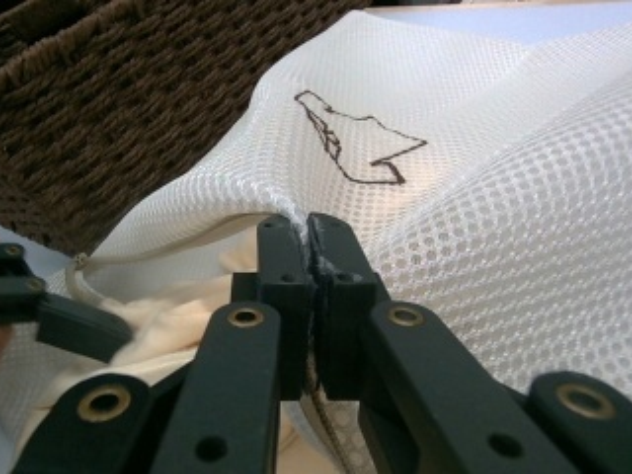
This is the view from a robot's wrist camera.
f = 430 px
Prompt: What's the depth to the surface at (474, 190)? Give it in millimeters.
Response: About 138 mm.

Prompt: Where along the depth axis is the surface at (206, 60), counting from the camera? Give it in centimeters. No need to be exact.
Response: 29 cm from the camera.

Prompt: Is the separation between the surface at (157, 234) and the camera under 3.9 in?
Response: nope

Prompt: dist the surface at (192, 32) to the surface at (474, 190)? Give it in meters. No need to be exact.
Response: Around 0.22 m.

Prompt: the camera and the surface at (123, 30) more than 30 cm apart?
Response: nope

